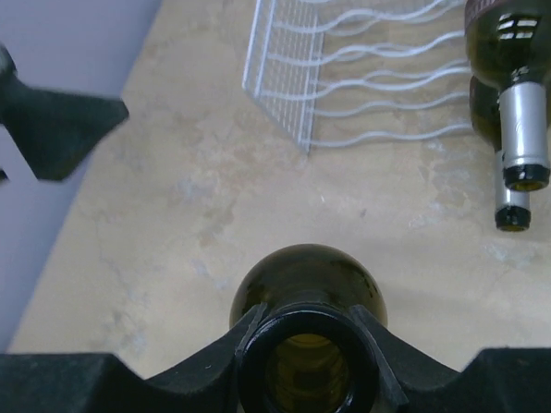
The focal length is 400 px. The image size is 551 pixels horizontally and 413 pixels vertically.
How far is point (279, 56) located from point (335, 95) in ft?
0.406

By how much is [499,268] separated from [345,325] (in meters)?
0.322

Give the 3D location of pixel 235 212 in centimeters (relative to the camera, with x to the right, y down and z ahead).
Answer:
(-5.0, 0.8, 51.9)

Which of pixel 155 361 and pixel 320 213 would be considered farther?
pixel 155 361

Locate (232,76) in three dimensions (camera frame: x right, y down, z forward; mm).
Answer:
(-62, -191, 602)

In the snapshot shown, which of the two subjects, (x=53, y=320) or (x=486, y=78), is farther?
(x=53, y=320)

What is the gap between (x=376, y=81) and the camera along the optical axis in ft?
1.591

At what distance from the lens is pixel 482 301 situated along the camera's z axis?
0.356 metres

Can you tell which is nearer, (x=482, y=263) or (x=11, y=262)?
(x=482, y=263)

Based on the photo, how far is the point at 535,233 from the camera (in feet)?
1.157

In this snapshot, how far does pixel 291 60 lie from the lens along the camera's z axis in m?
0.464

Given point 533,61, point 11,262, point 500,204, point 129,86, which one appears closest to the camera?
point 533,61

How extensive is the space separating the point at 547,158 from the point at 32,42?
677mm

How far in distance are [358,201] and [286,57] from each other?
183mm

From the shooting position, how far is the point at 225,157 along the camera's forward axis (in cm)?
55.6

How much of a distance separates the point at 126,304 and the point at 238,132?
0.903 feet

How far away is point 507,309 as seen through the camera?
34.4 centimetres

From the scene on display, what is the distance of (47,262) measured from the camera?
0.653 metres

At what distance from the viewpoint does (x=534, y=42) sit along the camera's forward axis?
9.94 inches

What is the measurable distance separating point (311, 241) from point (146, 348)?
25.1 centimetres

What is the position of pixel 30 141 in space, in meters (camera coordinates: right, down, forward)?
(-0.157, -0.042, 0.274)

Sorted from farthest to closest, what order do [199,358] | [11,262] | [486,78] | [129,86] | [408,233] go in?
1. [129,86]
2. [11,262]
3. [408,233]
4. [486,78]
5. [199,358]

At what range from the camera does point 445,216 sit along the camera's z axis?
0.396m
